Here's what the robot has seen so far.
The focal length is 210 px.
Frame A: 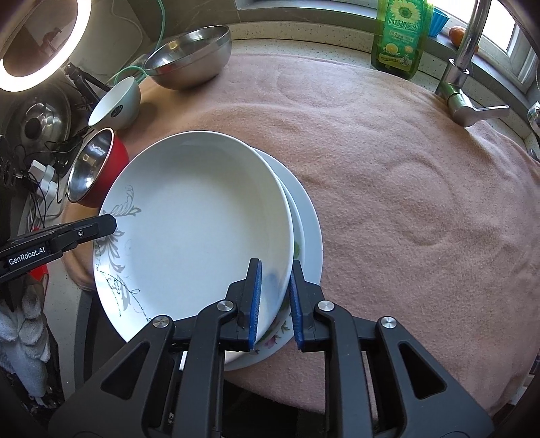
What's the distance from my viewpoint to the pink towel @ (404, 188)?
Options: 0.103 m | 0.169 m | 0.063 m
0.169 m
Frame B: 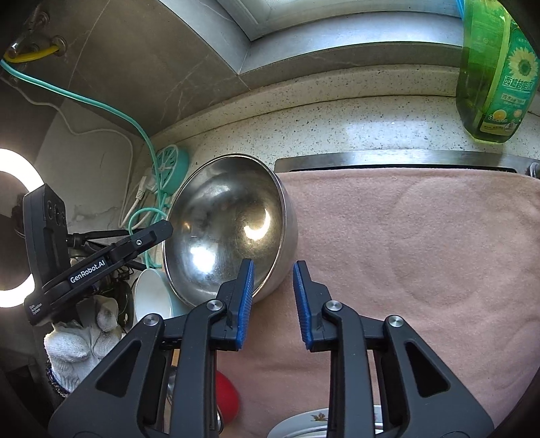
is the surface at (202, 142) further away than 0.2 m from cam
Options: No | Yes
Yes
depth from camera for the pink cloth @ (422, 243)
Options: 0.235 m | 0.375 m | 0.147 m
0.147 m
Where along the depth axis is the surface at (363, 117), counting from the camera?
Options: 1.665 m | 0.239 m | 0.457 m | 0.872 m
0.239 m
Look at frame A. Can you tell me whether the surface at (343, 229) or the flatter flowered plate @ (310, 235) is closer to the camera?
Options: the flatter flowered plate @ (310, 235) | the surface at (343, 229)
the flatter flowered plate @ (310, 235)
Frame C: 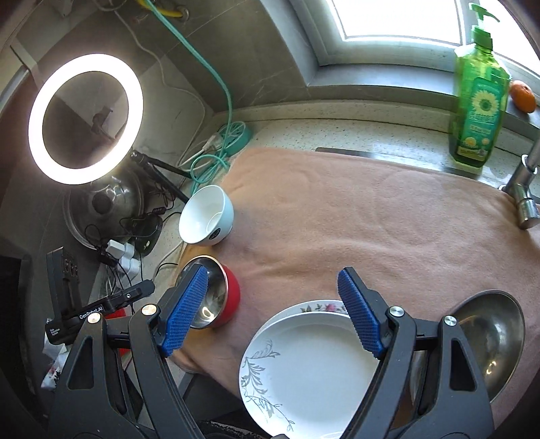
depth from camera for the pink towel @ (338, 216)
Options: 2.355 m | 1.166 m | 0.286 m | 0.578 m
0.286 m
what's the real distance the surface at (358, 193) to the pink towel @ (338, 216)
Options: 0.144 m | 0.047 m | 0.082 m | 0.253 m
0.047 m
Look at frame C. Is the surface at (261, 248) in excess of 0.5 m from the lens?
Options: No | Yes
No
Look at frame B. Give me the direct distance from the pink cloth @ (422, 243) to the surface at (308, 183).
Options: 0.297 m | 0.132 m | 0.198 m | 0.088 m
0.132 m
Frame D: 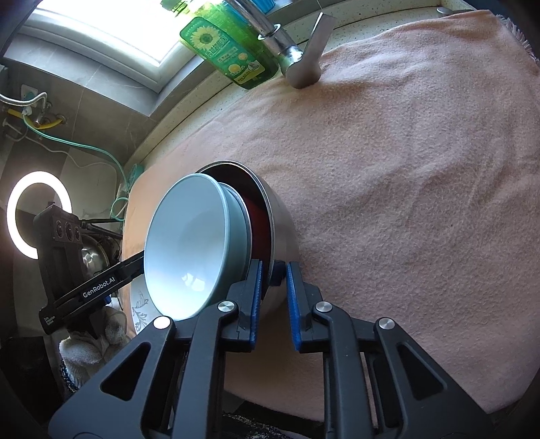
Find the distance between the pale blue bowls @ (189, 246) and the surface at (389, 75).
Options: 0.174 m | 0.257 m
0.257 m
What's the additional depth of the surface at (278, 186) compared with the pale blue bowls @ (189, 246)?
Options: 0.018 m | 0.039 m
0.039 m
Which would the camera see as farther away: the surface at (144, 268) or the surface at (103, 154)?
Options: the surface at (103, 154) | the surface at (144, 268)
the surface at (103, 154)
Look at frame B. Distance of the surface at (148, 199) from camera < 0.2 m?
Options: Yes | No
No
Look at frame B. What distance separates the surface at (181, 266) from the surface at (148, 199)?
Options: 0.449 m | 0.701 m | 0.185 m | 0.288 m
0.288 m
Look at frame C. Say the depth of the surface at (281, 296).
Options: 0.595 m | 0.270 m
0.270 m
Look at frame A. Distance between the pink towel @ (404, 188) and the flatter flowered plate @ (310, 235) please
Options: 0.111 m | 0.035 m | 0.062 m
0.111 m
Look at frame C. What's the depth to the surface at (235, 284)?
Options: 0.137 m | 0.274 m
0.274 m
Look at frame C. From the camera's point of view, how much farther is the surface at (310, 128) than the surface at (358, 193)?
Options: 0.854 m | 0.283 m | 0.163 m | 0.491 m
0.163 m
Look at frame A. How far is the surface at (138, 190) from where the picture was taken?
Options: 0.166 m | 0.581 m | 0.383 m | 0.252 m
0.166 m
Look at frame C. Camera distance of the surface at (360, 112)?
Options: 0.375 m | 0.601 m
0.375 m
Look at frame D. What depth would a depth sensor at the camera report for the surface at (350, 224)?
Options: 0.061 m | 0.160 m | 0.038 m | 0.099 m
0.160 m
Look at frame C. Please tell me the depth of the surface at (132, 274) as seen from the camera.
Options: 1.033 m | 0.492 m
0.492 m
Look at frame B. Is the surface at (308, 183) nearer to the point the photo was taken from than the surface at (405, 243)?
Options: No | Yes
No
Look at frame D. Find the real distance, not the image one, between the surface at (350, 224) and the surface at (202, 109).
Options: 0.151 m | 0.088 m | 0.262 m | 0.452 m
0.452 m
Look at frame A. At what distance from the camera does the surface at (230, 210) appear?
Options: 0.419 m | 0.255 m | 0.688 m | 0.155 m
0.155 m
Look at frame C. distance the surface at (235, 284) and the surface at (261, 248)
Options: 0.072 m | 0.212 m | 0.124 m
0.072 m
